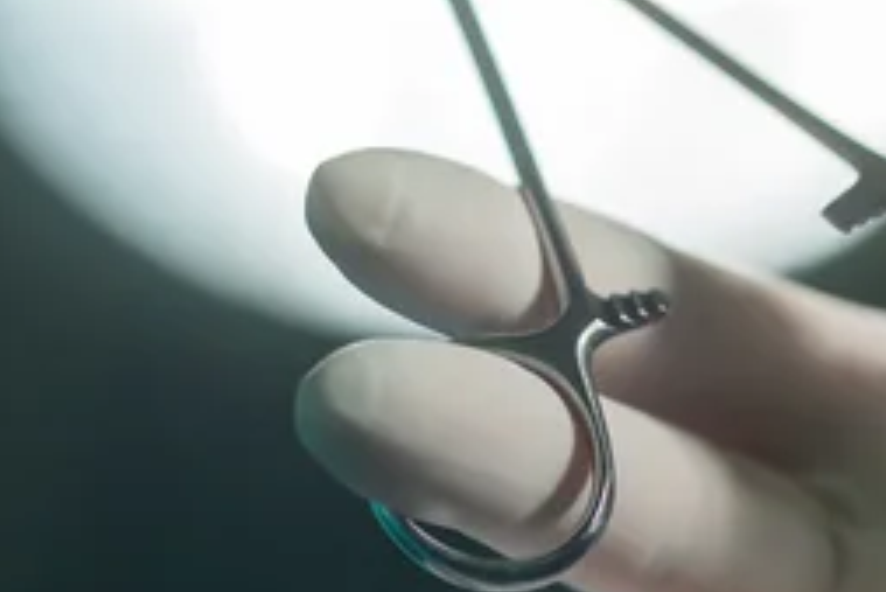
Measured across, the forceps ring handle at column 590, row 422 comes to 0.023 m.
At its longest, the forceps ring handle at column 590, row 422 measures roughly 0.037 m.
